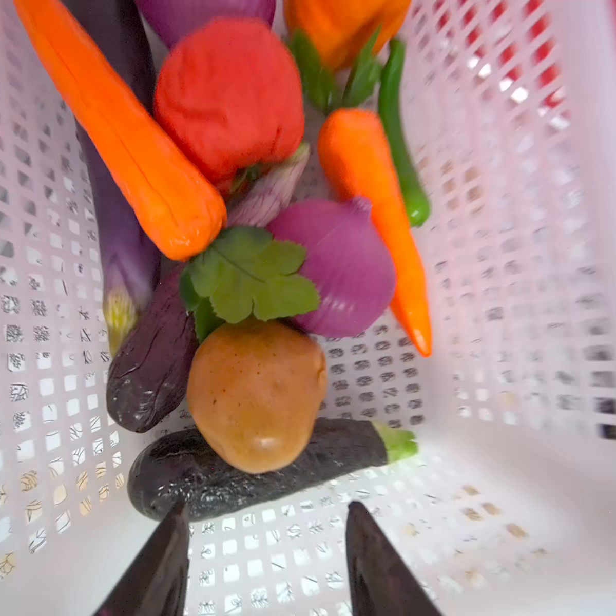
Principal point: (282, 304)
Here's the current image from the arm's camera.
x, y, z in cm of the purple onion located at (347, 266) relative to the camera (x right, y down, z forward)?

[3.5, -2.3, 15.3]

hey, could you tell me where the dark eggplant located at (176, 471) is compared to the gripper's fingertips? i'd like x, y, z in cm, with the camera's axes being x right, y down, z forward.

[-4.3, 1.5, 6.9]

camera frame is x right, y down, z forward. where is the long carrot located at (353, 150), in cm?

[4.6, -8.8, 18.8]

